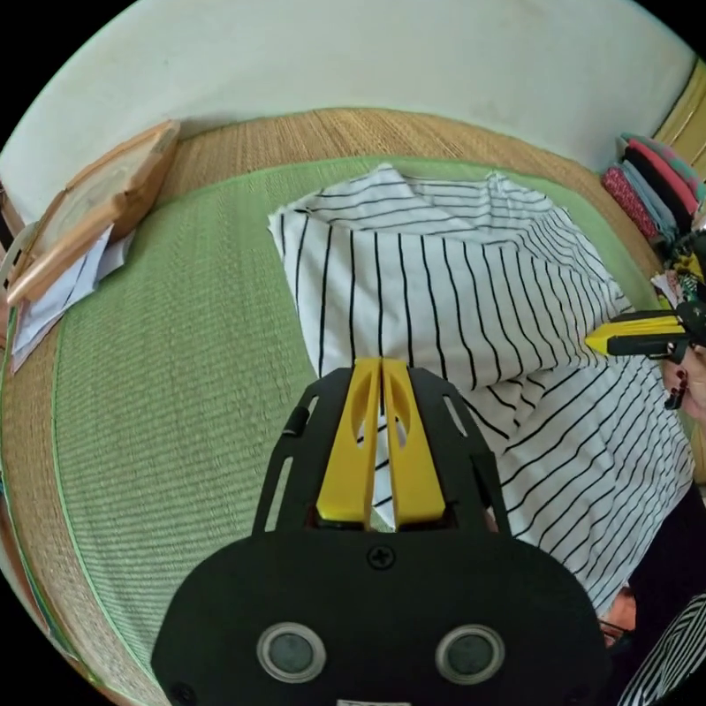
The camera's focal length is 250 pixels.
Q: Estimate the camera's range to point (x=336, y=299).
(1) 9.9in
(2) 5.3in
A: (1)
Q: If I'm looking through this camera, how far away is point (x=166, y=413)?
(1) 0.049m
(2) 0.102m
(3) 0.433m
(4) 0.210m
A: (4)
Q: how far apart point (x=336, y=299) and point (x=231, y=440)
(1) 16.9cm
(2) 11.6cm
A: (1)
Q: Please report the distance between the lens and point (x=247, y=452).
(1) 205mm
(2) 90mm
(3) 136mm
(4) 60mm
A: (1)
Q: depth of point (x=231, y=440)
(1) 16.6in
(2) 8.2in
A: (2)
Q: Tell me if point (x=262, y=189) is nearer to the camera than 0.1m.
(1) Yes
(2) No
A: (2)
